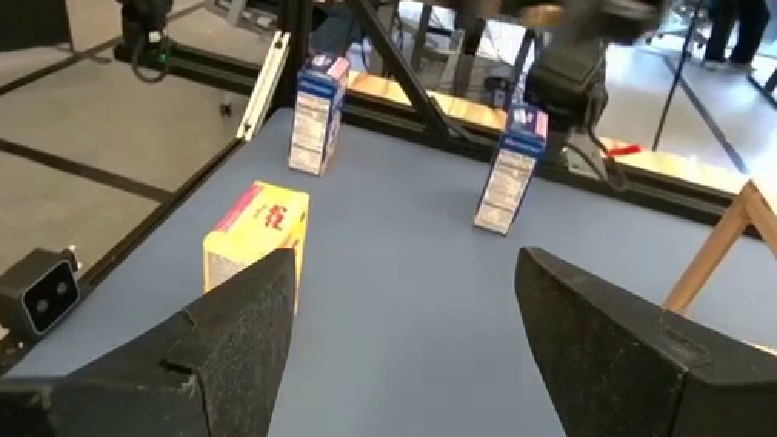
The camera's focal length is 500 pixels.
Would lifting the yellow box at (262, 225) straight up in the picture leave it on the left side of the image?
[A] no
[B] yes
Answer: B
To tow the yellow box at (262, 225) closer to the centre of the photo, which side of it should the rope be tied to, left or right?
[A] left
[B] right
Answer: B
